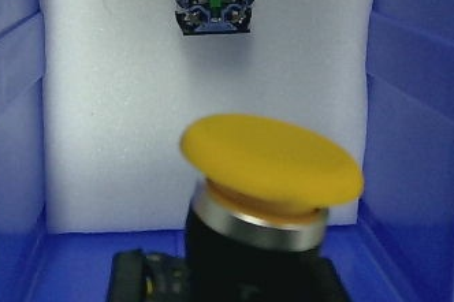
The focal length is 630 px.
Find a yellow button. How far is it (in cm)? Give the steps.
Location: (271, 160)
Opposite edges: (183, 132), (362, 189)
Size in the image = sqrt((362 - 183)^2 + (189 - 132)^2) = 188 px
Physical size ≈ 4.5 cm
Depth = focal length * physical size / size in the image = 630 * 4.5 / 188 = 15.1 cm
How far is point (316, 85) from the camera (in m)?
0.338
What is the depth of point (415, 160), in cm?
27.7
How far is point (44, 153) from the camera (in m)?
0.340
